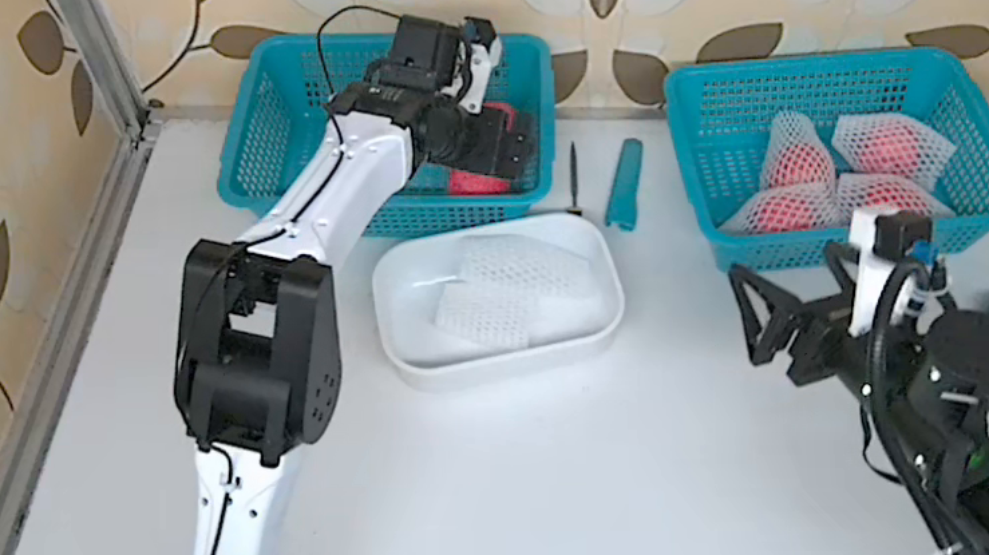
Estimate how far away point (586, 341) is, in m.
0.964
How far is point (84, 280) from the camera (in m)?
1.136
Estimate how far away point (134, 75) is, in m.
1.239
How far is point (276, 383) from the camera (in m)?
0.623
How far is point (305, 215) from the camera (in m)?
0.664
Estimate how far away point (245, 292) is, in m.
0.654
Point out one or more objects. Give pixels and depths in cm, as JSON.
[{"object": "teal knife sheath", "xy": [620, 210], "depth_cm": 114.0}]
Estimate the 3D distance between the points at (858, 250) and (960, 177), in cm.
49.0
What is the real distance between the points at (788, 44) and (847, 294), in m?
0.533
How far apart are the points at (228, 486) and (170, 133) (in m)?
0.708
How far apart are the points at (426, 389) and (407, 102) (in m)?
0.341
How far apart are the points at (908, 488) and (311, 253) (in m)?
0.405
